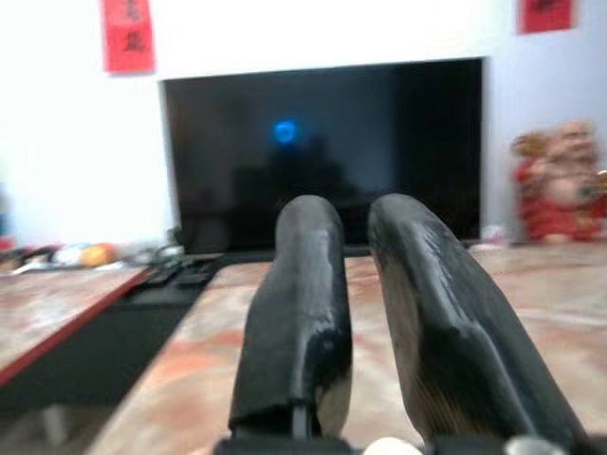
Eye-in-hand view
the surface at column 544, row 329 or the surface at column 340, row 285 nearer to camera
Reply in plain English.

That's the surface at column 340, row 285.

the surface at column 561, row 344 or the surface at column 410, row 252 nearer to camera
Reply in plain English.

That's the surface at column 410, row 252.

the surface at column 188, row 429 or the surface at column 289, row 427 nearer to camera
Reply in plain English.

That's the surface at column 289, row 427.

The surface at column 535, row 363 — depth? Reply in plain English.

Its depth is about 69mm.

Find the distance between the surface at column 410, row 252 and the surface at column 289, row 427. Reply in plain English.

roughly 37mm

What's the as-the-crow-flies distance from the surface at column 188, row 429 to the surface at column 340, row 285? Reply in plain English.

About 357mm.

